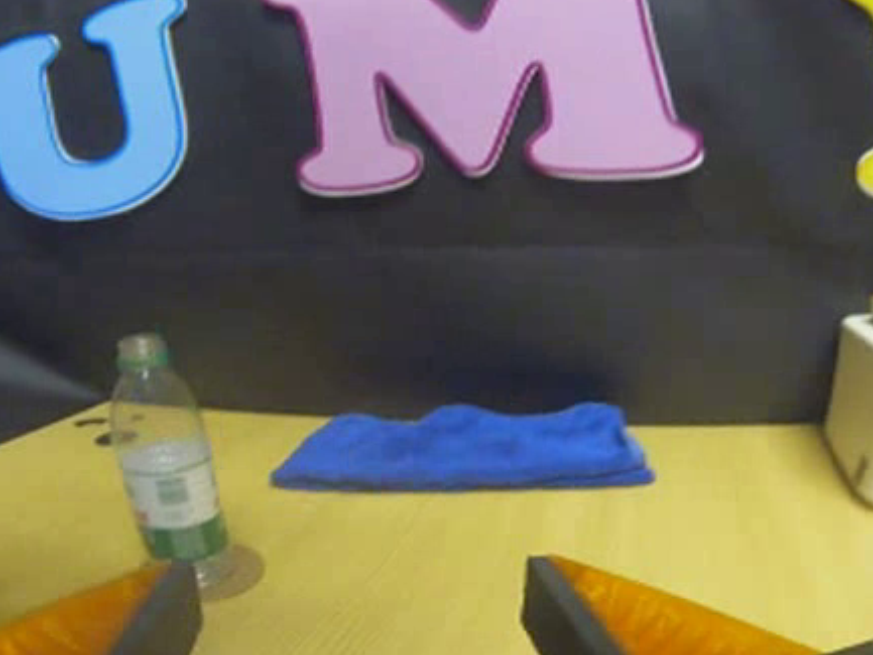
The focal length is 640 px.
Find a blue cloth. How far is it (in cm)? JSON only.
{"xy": [470, 448], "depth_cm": 59.8}
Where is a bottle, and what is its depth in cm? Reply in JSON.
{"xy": [156, 428], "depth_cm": 38.8}
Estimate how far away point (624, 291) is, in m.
0.571
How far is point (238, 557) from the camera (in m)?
0.478
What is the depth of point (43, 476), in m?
0.648
